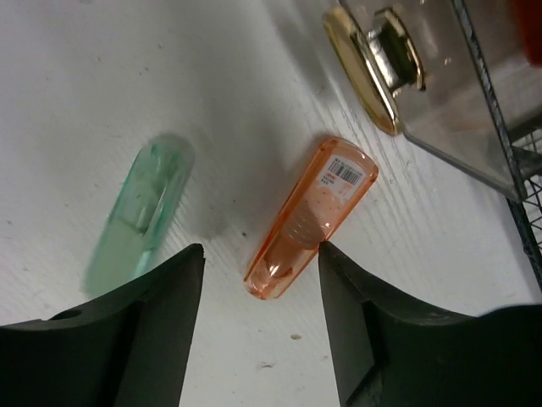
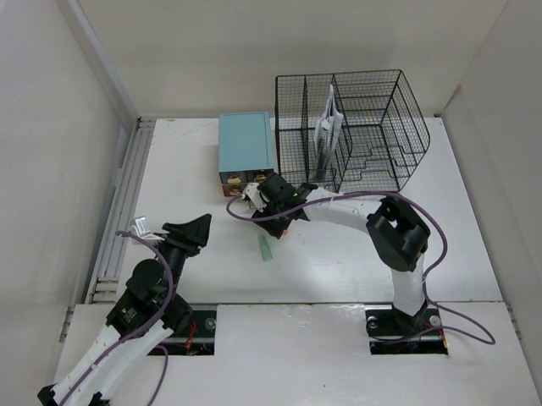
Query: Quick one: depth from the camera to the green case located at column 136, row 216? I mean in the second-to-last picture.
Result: Roughly 15.2 centimeters.
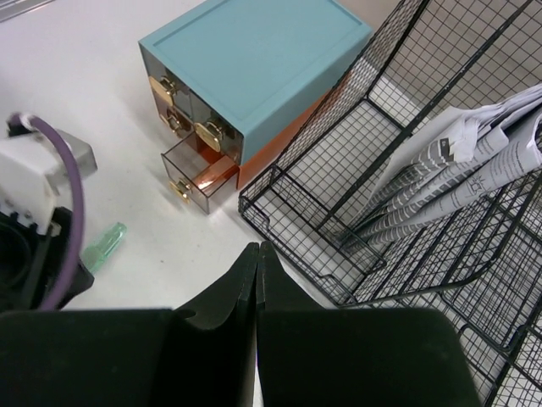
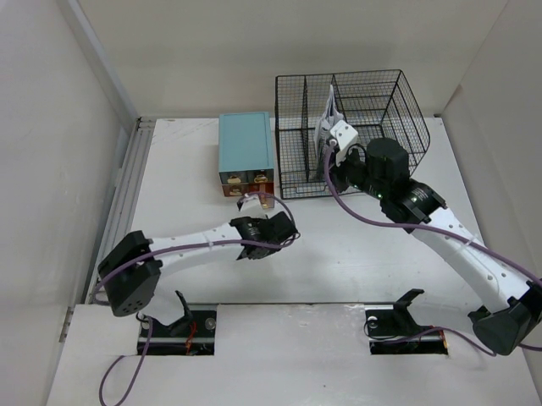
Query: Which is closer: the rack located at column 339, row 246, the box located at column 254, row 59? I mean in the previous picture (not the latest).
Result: It looks like the box is nearer.
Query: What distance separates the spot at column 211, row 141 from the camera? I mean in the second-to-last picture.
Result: That's 36.6 centimeters.
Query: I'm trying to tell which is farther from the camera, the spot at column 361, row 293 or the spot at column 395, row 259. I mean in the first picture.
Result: Looks like the spot at column 395, row 259.
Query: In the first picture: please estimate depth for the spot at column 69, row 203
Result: Roughly 14.9 centimeters.
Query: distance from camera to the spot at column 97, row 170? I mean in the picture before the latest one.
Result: The spot at column 97, row 170 sits about 45.3 centimeters away.
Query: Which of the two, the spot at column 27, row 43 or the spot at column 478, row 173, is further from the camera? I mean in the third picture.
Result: The spot at column 27, row 43 is further away.
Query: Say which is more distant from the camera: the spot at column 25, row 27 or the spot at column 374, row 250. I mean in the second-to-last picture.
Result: I'd go with the spot at column 25, row 27.
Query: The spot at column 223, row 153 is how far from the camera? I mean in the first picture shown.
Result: Estimated at 14.4 centimeters.
